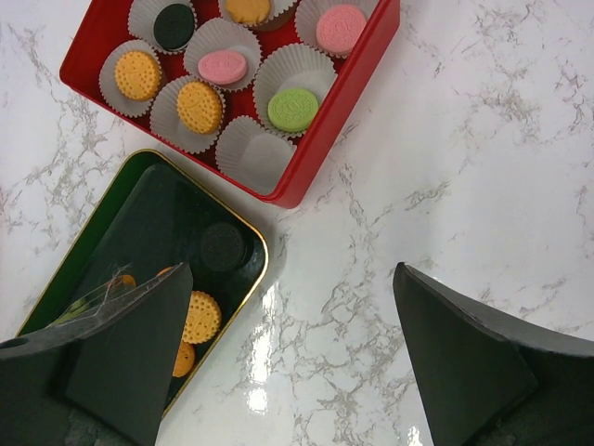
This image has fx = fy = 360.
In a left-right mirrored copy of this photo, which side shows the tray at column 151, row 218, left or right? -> right
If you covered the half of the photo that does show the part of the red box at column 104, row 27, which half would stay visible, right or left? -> right
